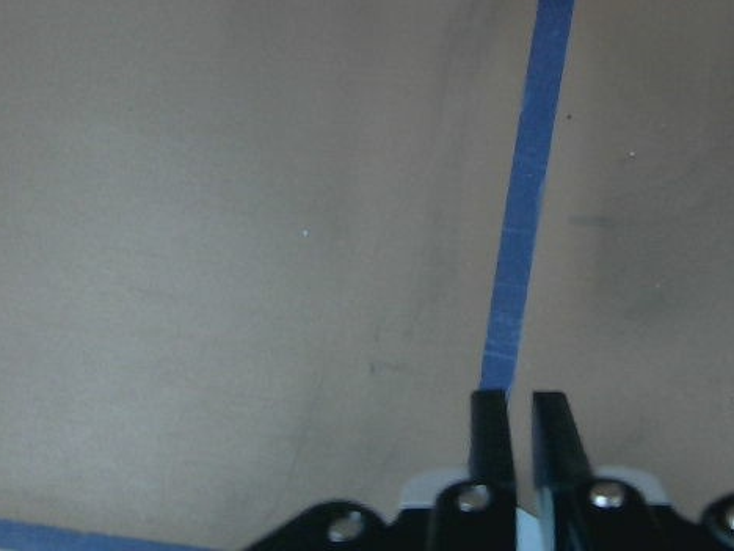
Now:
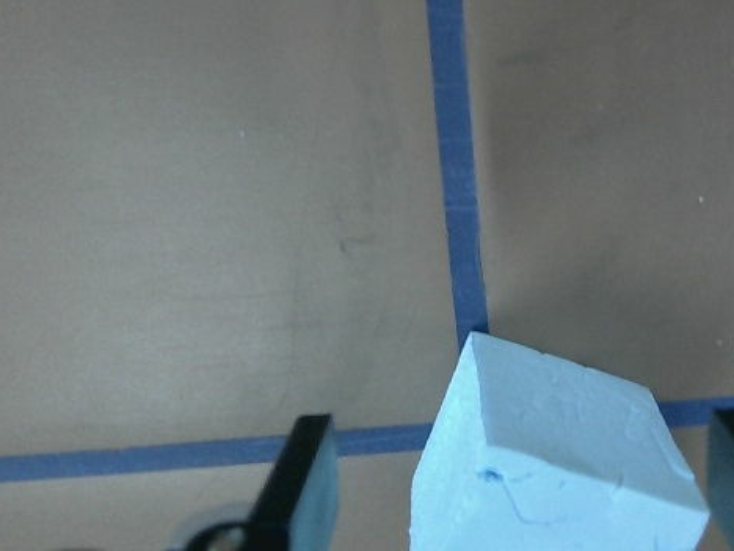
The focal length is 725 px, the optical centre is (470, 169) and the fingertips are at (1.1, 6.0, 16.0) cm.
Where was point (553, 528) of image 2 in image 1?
out of view
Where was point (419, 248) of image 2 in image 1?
[449, 388]
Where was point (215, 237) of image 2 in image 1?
[248, 329]
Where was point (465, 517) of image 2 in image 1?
out of view
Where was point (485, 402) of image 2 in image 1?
out of view
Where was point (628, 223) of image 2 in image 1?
[661, 407]
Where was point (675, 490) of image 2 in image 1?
out of view
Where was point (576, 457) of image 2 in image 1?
out of view
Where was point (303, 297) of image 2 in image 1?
[318, 412]
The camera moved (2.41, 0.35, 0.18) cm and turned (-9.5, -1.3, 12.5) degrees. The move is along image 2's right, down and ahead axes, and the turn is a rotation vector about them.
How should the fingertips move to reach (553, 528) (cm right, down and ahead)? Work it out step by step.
Same point in image 1: out of view, so can't triangulate
Depth by eye ~ 17.7 cm
Right of the camera = (x - centre x) * depth / focal length = (553 - 470) * 17.7 / 725 = 2.0 cm
Down from the camera = (y - centre y) * depth / focal length = (528 - 169) * 17.7 / 725 = 8.8 cm
Offset = (right, down, depth) - fingertips = (2.0, 8.8, 17.7) - (1.1, 6.0, 16.0) = (0.9, 2.8, 1.7) cm
Is that point where the fingertips would close? no
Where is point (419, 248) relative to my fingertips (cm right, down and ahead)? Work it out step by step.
Same point in image 1: (449, 388)
Lens distortion: small
Without the rotation = (449, 388) rotated by (9.5, 1.3, -12.5) degrees = (499, 261)
Disparity in x = 499 - 419 = 80 px
Pixels from centre = 499 - 470 = 29 px
Depth = (focal length * move right - pixels from centre * move ahead) / disparity = (725 * 2.41 - 29 * 0.18) / 80 = (1747.25 - 5.22) / 80 = 1742.03 / 80 = 21.8 cm
Right of the camera = (x - centre x) * depth / focal length = (419 - 470) * 21.8 / 725 = -1.5 cm
Down from the camera = (y - centre y) * depth / focal length = (248 - 169) * 21.8 / 725 = 2.4 cm
Offset = (right, down, depth) - fingertips = (-1.5, 2.4, 21.8) - (1.1, 6.0, 16.0) = (-2.6, -3.6, 5.8) cm
Is that point where the fingertips would close? no
